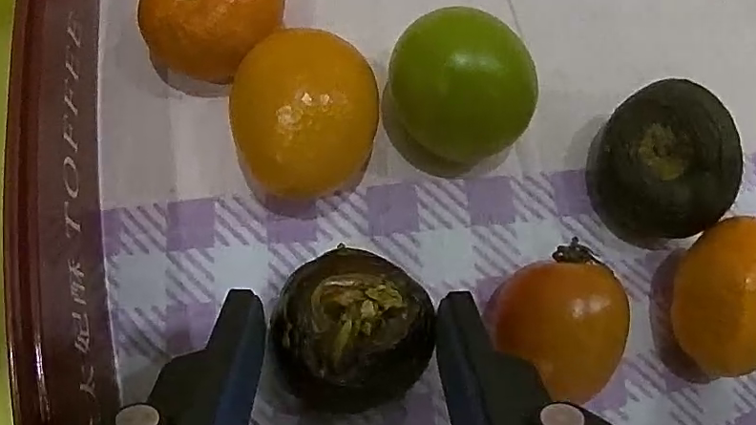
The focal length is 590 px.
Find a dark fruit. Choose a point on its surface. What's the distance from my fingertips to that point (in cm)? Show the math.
Where the fingertips would meet: pixel (351, 312), depth ≈ 13.1 cm
Dark fruit: pixel (353, 329), depth ≈ 11.3 cm
Forward = object depth - fingertip depth = 11.3 - 13.1 = -1.8 cm
Right of the fingertips ≈ 0.0 cm
Down from the fingertips ≈ -0.1 cm
Total distance = √(forward² + right² + down²) = √((-1.8)² + 0.0² + (-0.1)²) = 1.8 cm
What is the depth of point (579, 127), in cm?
15.8
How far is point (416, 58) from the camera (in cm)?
13.1
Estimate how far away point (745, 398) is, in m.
0.13
